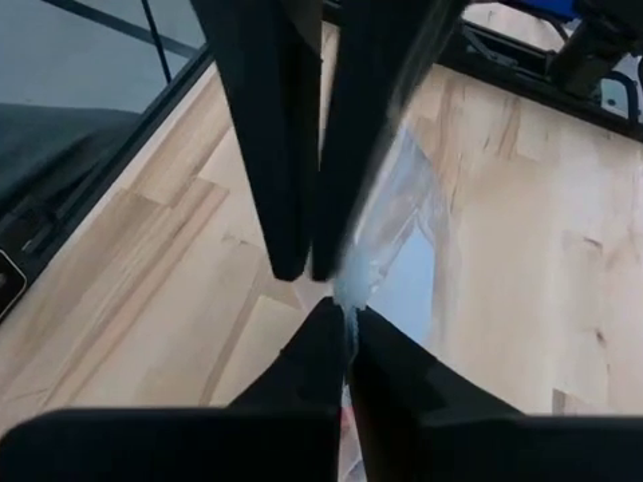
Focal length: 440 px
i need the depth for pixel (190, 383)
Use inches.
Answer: 10.6
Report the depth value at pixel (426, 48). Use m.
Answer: 0.078
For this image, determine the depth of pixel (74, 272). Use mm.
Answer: 289
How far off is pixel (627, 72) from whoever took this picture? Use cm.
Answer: 47.1
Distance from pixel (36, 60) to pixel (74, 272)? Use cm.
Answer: 160.0
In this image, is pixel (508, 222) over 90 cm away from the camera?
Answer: nope
